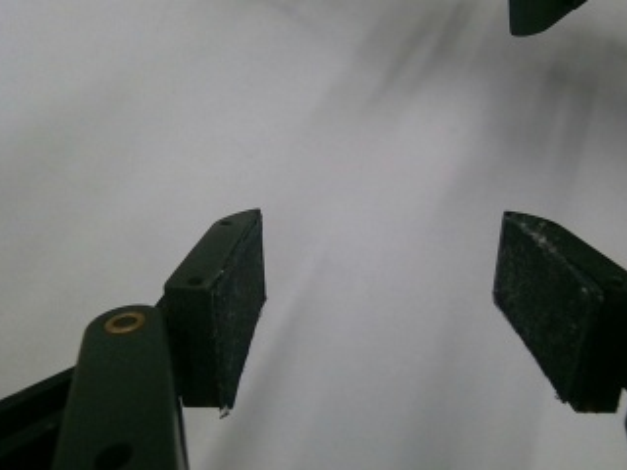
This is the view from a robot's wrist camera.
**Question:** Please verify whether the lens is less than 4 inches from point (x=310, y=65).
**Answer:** No.

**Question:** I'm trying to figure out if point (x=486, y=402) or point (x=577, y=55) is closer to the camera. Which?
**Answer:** Point (x=486, y=402).

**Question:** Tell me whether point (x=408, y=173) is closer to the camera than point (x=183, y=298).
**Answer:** No.

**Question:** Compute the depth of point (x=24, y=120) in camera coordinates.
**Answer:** Around 7.3 inches.

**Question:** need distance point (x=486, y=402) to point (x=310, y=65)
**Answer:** Around 7.4 inches.

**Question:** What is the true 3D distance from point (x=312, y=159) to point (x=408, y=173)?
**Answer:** Around 2.0 inches.

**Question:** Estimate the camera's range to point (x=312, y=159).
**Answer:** Around 8.1 inches.

